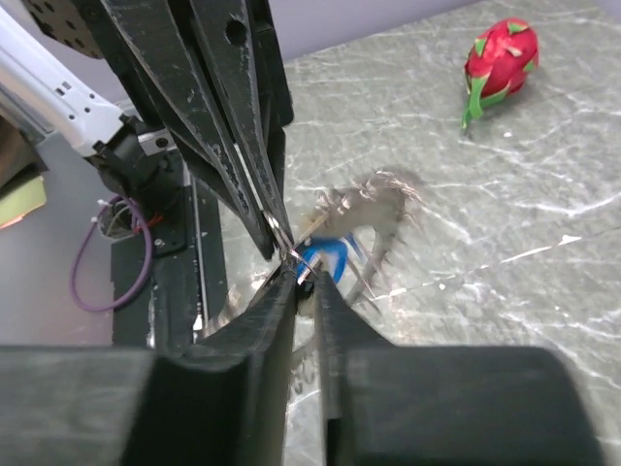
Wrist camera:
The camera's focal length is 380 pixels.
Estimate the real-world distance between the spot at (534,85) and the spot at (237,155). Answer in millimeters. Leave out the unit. 605
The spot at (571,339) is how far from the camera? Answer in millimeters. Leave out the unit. 393
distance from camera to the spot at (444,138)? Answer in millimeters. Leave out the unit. 560
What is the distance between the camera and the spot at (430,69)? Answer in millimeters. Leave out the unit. 643
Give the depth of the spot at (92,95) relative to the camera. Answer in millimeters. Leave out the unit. 440
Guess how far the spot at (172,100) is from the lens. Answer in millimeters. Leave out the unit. 134
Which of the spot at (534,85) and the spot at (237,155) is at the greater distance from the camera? spot at (534,85)
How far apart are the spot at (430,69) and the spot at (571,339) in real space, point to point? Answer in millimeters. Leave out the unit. 466
